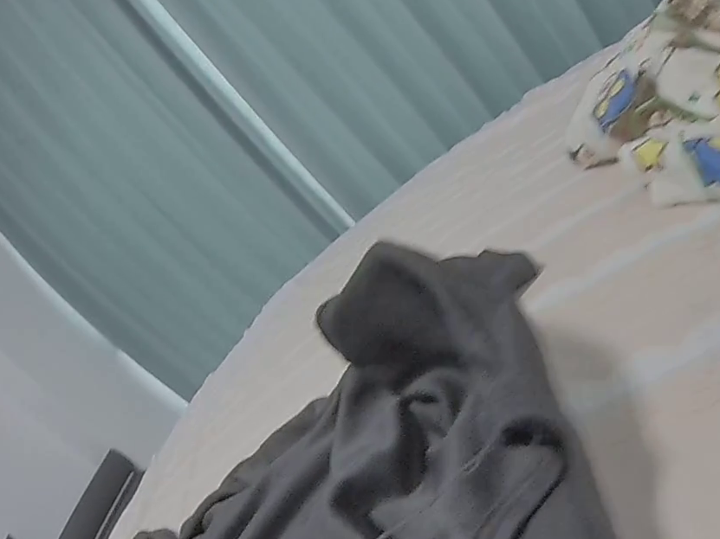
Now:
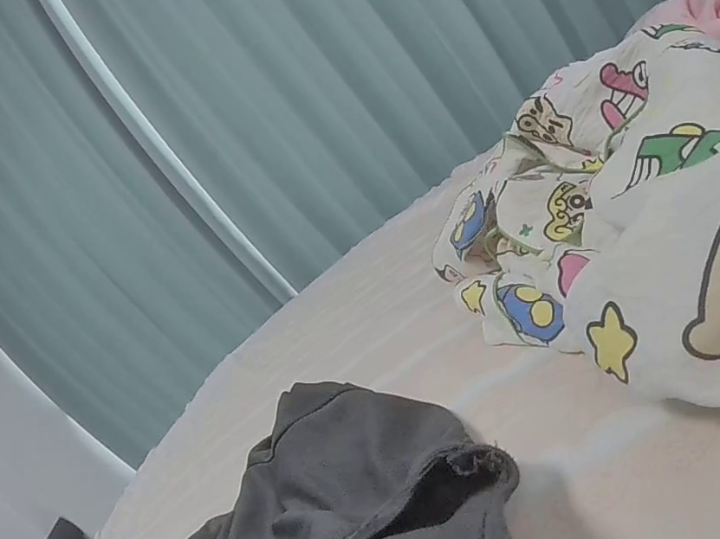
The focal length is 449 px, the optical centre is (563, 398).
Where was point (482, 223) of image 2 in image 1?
[631, 98]
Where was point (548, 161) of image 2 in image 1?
[701, 43]
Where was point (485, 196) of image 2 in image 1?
[634, 73]
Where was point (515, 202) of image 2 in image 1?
[682, 70]
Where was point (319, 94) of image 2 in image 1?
[381, 24]
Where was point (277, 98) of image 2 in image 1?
[337, 28]
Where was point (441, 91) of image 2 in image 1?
[508, 21]
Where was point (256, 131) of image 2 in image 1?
[315, 61]
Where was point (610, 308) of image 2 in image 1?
out of view
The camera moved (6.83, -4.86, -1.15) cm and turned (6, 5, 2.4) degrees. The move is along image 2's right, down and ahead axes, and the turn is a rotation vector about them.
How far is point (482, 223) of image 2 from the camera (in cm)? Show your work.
Same point in image 1: (631, 98)
Lens distortion: too large to triangulate
Depth ≈ 28.8 cm
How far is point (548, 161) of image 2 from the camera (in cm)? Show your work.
Same point in image 1: (701, 43)
Lens distortion: too large to triangulate
Depth ≈ 26.7 cm
